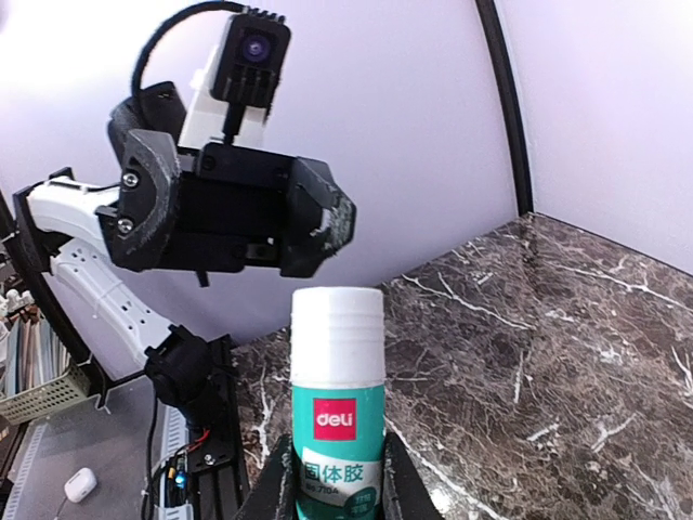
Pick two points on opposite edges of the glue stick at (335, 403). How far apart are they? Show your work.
True span ≈ 2.2 cm
Opposite edges: (292, 403), (383, 403)
Span in the image = 383 - 292 = 91 px
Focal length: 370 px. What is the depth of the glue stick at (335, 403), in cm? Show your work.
Distance from the camera = focal length · true span / span in the image = 370 · 2.2 / 91 = 8.9 cm
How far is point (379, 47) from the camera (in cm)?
59.5
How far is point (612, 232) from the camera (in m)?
0.578
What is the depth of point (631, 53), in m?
0.386
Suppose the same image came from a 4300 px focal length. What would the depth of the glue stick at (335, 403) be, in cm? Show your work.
Distance from the camera = focal length · true span / span in the image = 4300 · 2.2 / 91 = 104.0 cm
